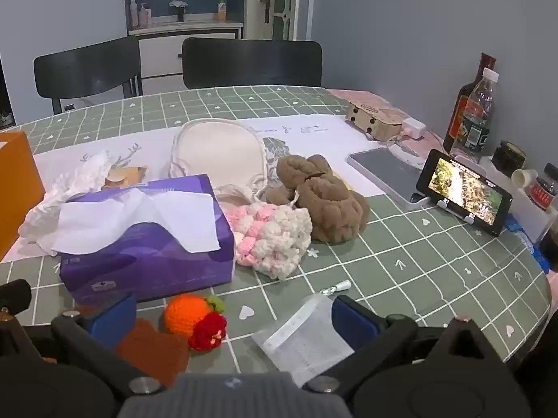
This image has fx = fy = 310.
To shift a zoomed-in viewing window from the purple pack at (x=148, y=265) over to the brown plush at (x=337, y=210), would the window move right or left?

right

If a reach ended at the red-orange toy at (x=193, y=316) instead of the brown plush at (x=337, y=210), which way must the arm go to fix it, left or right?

right

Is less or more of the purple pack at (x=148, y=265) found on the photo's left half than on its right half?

more

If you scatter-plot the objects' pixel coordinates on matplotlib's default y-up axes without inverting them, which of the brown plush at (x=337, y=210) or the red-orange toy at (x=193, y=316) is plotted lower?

the brown plush

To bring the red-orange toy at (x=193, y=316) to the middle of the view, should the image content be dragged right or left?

right

